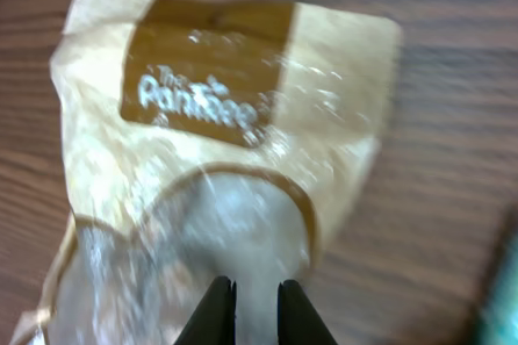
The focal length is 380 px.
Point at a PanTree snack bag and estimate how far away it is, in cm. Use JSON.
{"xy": [225, 96], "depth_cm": 15.8}
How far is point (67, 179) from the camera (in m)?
0.18
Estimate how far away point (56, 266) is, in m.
0.21
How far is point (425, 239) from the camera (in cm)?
16.5
